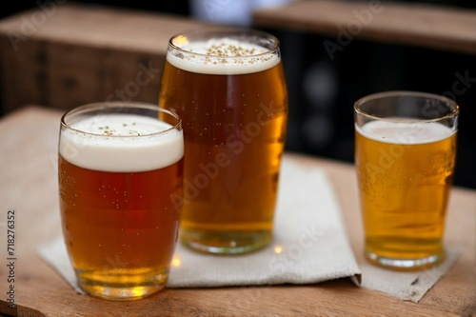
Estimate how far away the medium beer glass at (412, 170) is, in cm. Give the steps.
Edge pixels: (405, 91), (405, 270)
Real size ≈ 11.8 cm
Apparent size = 270 − 91 = 179 px
Focal length ≈ 1670 px
Distance = focal length × real size / apparent size = 1670 × 11.8 / 179 = 110.1 cm
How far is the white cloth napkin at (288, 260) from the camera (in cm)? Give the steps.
Edge pixels: (38, 250), (347, 237)
Real size ≈ 20.9 cm
Apparent size = √((347 − 38)² + (250 − 237)²) = 309 px
Distance = focal length × real size / apparent size = 1670 × 20.9 / 309 = 113.0 cm
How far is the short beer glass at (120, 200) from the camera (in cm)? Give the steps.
Edge pixels: (120, 102), (120, 299)
Real size ≈ 12.5 cm
Apparent size = 299 − 102 = 197 px
Distance = focal length × real size / apparent size = 1670 × 12.5 / 197 = 106.0 cm
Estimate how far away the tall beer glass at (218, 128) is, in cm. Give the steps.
Edge pixels: (222, 31), (222, 254)
Real size ≈ 14.9 cm
Apparent size = 254 − 31 = 223 px
Distance = focal length × real size / apparent size = 1670 × 14.9 / 223 = 111.6 cm
